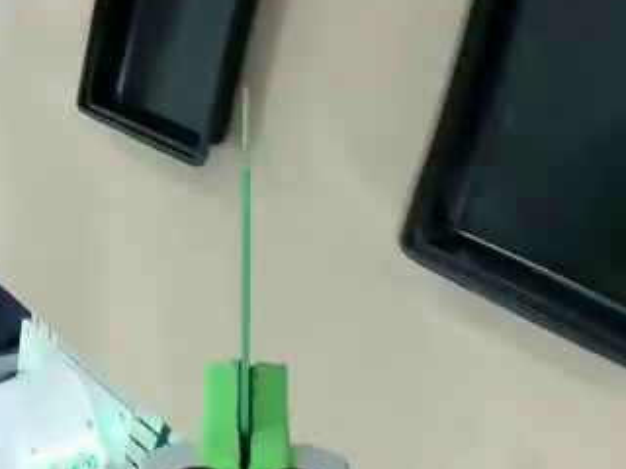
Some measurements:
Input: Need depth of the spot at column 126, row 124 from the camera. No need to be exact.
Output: I'd say 45 centimeters.
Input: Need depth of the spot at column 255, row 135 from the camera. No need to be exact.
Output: I'd say 42 centimeters.
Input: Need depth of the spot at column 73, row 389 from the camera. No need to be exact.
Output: I'd say 77 centimeters.
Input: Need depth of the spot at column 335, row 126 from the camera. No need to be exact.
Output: I'd say 38 centimeters.
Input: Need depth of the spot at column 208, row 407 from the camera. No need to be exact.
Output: I'd say 13 centimeters.
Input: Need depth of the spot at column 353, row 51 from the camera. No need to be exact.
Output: I'd say 37 centimeters.
